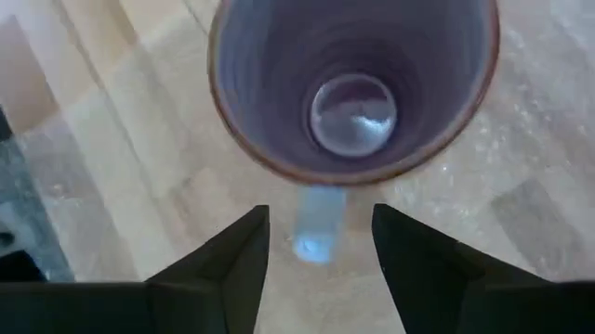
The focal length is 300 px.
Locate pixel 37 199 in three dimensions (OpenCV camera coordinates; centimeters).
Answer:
(-21.0, 2.5, 24.1)

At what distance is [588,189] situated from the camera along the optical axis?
156 millimetres

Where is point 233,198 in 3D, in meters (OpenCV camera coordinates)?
(-0.042, 0.020, 0.202)

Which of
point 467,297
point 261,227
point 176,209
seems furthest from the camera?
point 176,209

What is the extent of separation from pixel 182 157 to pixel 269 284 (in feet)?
0.348

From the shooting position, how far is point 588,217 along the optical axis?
0.155 m

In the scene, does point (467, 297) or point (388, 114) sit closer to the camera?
point (467, 297)

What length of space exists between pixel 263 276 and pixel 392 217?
44 millimetres

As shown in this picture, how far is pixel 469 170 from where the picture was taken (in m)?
0.170

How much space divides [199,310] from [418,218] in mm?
155

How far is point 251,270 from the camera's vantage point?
3.00 inches

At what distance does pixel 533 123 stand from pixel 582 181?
0.125 ft

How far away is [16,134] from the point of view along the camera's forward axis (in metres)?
0.251

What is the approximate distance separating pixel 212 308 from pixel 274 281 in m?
0.148

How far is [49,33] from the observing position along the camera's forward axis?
251 millimetres

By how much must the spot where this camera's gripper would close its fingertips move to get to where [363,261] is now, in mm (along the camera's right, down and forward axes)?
(29, 37, 70)

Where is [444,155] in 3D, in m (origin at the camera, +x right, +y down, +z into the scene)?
(0.086, -0.007, 0.173)

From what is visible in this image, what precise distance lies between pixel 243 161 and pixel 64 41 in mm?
191

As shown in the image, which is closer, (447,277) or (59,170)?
(447,277)

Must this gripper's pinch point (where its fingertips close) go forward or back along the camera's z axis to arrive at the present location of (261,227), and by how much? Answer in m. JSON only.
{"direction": "back", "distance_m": 0.023}

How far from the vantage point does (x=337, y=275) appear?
0.182 m

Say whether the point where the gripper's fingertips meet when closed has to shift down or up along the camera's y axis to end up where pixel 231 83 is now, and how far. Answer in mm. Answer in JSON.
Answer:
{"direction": "up", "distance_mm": 48}

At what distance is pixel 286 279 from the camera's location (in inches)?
7.45

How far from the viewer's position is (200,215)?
207 mm

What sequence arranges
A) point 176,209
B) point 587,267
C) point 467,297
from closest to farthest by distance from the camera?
point 467,297
point 587,267
point 176,209

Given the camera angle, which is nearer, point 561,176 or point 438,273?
point 438,273

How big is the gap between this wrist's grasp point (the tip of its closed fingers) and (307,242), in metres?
0.084
